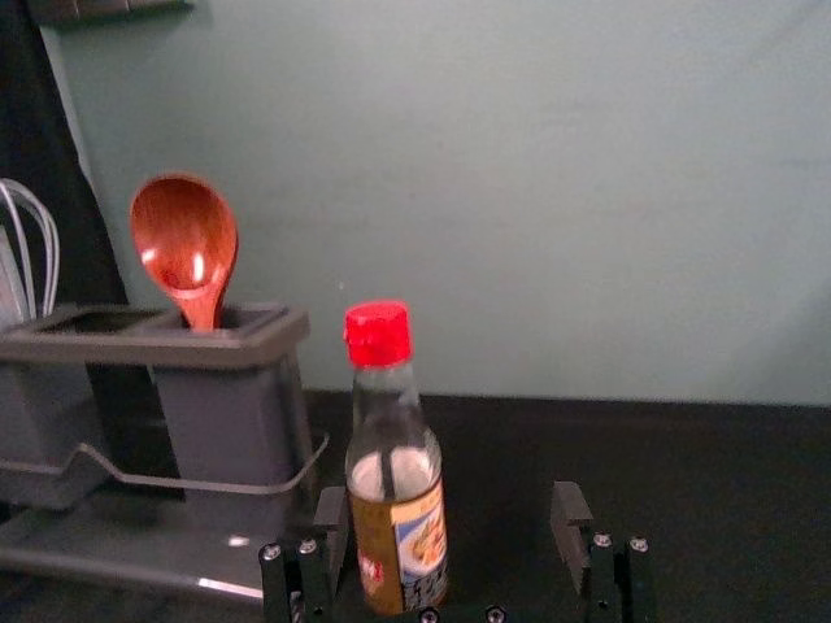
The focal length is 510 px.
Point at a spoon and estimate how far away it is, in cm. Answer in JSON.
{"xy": [183, 223], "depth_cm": 28.5}
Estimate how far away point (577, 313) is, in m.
0.778
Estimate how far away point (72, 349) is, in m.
0.258
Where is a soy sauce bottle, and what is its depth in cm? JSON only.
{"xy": [394, 457], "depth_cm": 24.7}
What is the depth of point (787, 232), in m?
0.686
